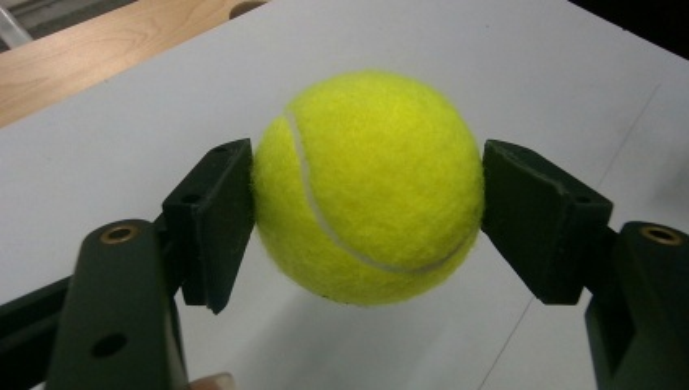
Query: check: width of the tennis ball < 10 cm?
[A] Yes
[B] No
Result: A
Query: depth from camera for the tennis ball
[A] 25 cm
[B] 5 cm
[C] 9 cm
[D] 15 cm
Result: C
